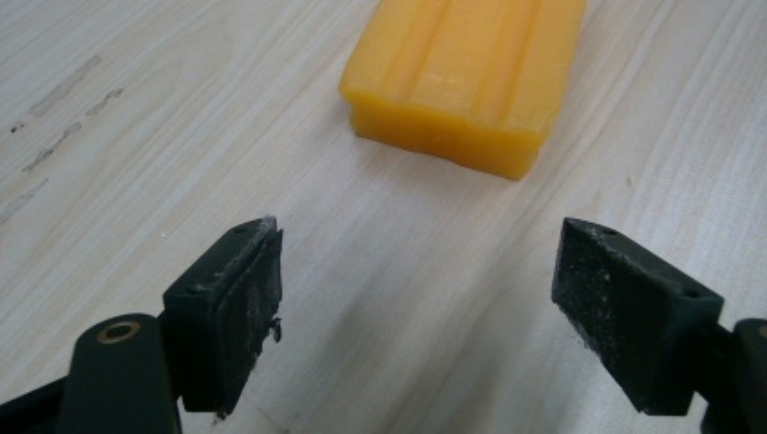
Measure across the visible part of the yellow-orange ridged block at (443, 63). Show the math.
Physical span ≈ 7.0 cm
Edges: (358, 42), (564, 93)
Apparent span = √((564 − 358)² + (93 − 42)²) = 212 px
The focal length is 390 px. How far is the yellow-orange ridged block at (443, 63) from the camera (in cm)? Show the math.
Depth = focal length × physical span ÷ apparent span = 390 × 7.0 ÷ 212 = 12.9 cm
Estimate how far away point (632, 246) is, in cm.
7.9
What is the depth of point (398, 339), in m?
0.128
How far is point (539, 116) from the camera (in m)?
0.120
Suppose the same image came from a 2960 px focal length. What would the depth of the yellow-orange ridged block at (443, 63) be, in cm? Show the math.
Depth = focal length × physical span ÷ apparent span = 2960 × 7.0 ÷ 212 = 97.7 cm
